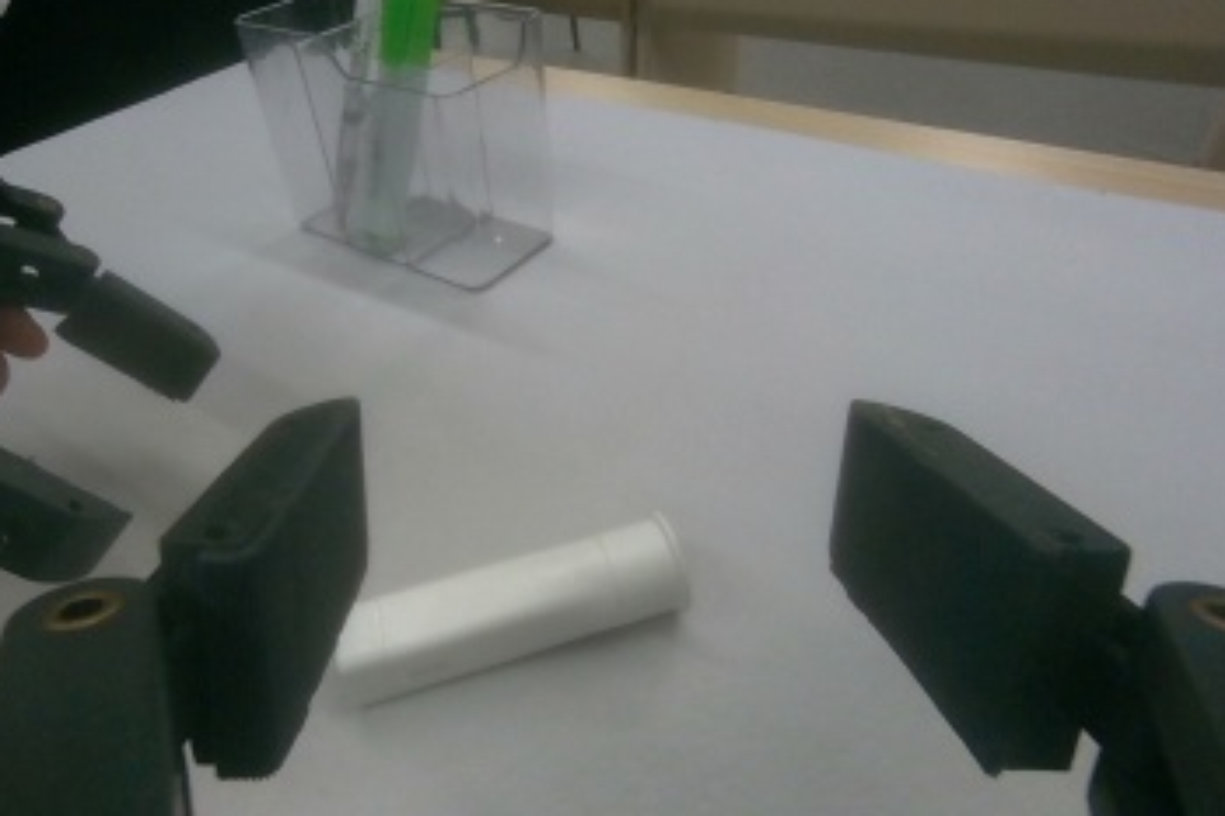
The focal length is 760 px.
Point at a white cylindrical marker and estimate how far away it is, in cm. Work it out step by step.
Pixel: (467, 621)
Edge pixels: (493, 566), (520, 656)
Size in pixels = sqrt((520 - 493)^2 + (656 - 566)^2) = 94 px
True size ≈ 2.3 cm
Distance from the camera = focal length * true size / size in pixels = 760 * 2.3 / 94 = 18.6 cm
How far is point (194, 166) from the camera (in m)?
0.464
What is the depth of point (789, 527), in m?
0.225
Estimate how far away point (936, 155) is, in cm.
44.6
